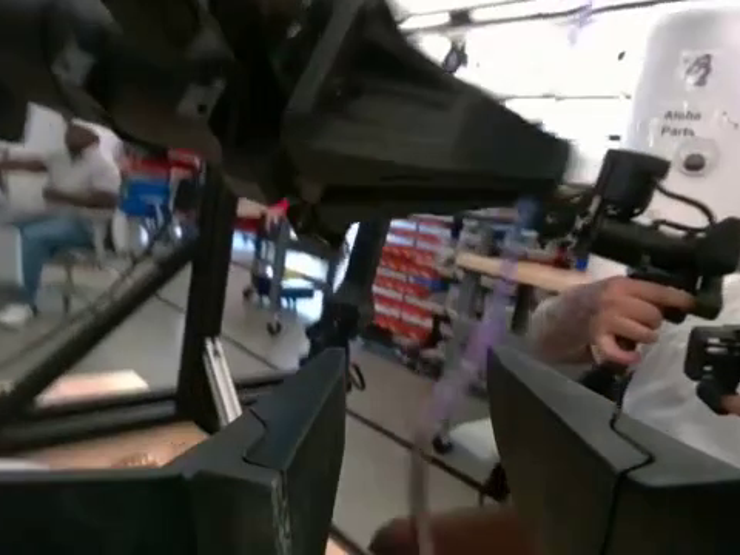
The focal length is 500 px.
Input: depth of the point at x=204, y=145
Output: Approx. 160 millimeters.
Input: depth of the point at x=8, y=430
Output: Approx. 491 millimeters.
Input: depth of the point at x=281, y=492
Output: Approx. 54 millimeters.
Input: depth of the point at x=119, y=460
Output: Approx. 507 millimeters.
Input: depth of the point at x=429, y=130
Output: Approx. 142 millimeters.
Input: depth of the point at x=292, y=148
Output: Approx. 137 millimeters.
